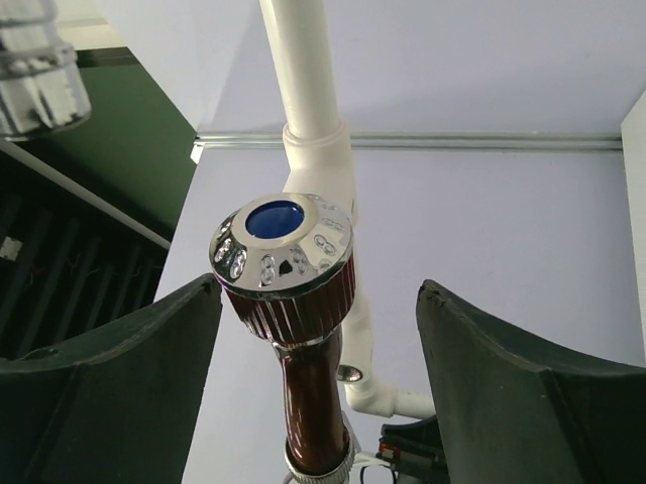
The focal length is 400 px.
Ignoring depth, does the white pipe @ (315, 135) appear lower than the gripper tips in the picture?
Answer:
No.
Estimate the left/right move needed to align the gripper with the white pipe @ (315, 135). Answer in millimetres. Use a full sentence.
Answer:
The off-center distance of the white pipe @ (315, 135) from the gripper centerline is 2 millimetres left.
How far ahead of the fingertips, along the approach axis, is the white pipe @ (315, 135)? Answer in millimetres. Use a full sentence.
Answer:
Ignoring sideways offset, the white pipe @ (315, 135) is ahead of the fingertips along the gripper's pointing direction by 74 millimetres.
